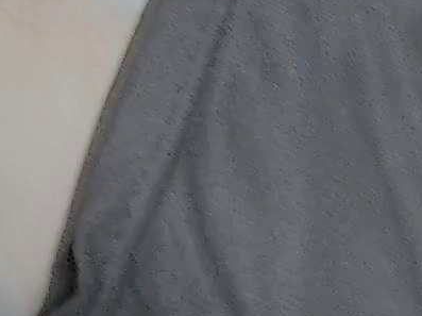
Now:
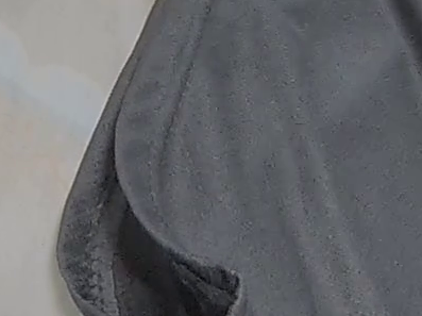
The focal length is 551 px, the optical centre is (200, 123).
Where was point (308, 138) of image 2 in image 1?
[384, 36]
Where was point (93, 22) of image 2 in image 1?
out of view
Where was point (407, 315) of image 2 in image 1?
out of view
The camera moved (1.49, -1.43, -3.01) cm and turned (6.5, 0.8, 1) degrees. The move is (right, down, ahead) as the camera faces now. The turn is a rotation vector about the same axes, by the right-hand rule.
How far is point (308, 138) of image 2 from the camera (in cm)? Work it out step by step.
Same point in image 1: (384, 36)
Lens distortion: too large to triangulate
Estimated depth: about 19.4 cm
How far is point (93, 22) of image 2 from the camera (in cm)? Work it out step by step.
Same point in image 1: out of view, so can't triangulate
Estimated depth: about 17.3 cm
